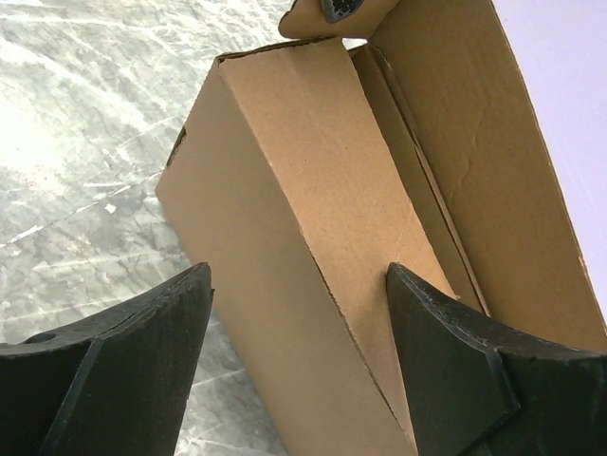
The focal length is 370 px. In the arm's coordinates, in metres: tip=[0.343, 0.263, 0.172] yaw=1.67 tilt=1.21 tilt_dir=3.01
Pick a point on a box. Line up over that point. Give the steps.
Box: at (323, 165)
Where the gripper would land: (297, 272)
Gap right in the image: about 0.000 m
Gap up in the image: about 0.038 m
Image right, in the arm's axes = (cos(yaw), sin(yaw)) = (cos(1.67), sin(1.67)) = (-0.099, 0.995)
Image up, in the arm's axes = (-sin(yaw), cos(yaw)) = (-0.995, -0.099)
Move = gap right * image right + gap up * image up = 0.000 * (-0.099, 0.995) + 0.038 * (-0.995, -0.099) = (-0.038, -0.004) m
New position = tip + move = (0.343, 0.263) + (-0.038, -0.004) = (0.305, 0.259) m
Distance to move = sqrt((-0.038)^2 + (-0.004)^2) = 0.038 m
Already lined up (within 0.02 m)? 0.038 >= 0.02, so no
